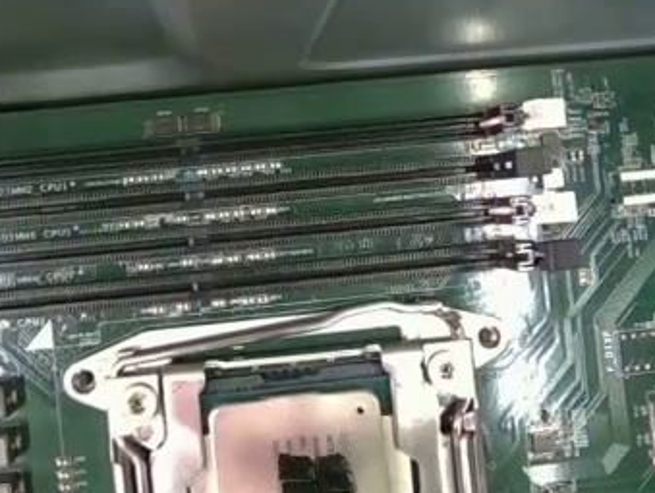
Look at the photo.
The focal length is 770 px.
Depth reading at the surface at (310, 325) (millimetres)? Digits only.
178
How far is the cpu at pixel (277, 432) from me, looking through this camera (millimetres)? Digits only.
173
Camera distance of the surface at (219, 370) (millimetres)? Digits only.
174
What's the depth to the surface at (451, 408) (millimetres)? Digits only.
179
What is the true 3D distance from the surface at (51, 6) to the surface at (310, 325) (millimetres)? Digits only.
95
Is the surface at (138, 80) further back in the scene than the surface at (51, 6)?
Yes.
